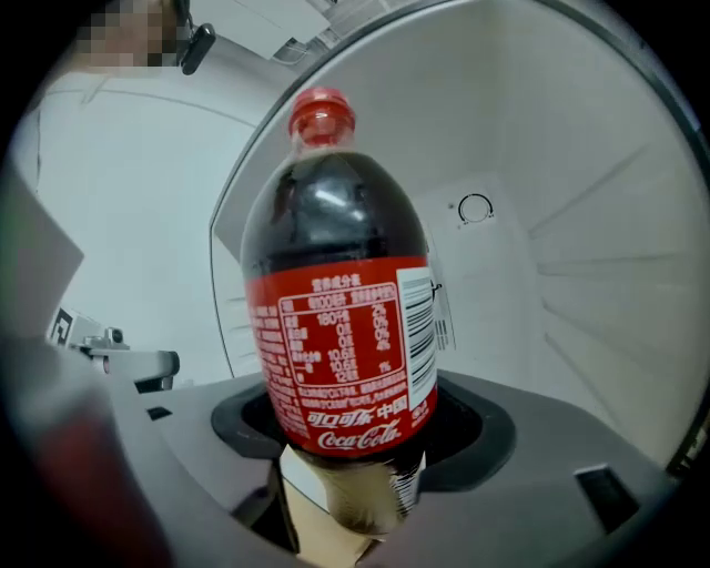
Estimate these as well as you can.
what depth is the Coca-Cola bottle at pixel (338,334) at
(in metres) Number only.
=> 0.043
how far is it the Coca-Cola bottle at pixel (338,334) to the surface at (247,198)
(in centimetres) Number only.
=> 20.4
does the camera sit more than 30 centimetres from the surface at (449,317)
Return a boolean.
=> False
